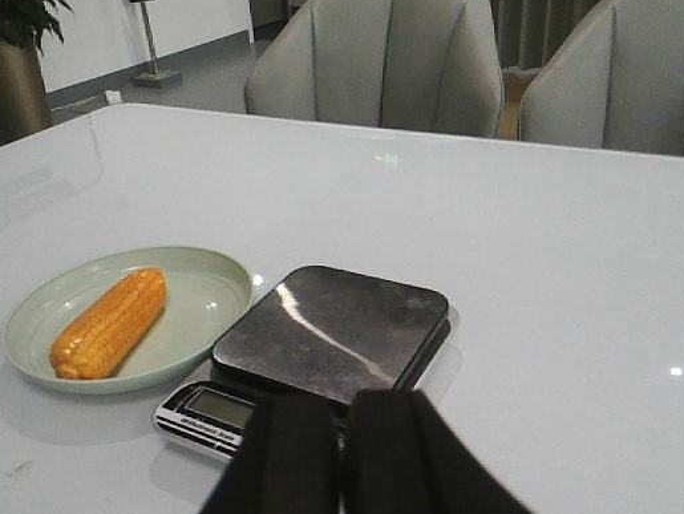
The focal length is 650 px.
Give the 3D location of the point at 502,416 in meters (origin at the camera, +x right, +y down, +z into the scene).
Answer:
(0.106, 0.105, 0.434)

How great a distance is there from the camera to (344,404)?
398 millimetres

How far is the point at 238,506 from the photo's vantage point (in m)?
0.080

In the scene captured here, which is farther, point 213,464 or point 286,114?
point 286,114

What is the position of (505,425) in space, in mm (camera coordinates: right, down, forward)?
(106, 109, 427)

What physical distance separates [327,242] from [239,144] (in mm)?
350

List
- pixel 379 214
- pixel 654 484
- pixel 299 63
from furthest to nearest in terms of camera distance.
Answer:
pixel 299 63 > pixel 379 214 > pixel 654 484

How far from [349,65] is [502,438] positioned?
0.975 m

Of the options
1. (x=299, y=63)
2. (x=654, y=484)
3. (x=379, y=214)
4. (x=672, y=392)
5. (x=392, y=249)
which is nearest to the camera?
(x=654, y=484)

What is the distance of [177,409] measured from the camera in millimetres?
421

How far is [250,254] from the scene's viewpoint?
0.654m

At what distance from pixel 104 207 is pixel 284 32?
627 millimetres

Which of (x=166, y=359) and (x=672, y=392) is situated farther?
(x=166, y=359)

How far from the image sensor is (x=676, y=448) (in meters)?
0.404

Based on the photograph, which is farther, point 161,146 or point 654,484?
point 161,146

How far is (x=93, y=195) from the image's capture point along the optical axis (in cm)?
81.5

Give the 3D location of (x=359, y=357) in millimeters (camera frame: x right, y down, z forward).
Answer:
(11, 67, 434)

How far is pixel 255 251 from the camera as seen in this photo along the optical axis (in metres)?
0.656

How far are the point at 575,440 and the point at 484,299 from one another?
165mm

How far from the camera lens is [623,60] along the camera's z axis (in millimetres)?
1055

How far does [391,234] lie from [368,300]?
190 millimetres

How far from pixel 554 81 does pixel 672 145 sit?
0.704 ft

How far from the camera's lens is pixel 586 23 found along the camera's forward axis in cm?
107.1
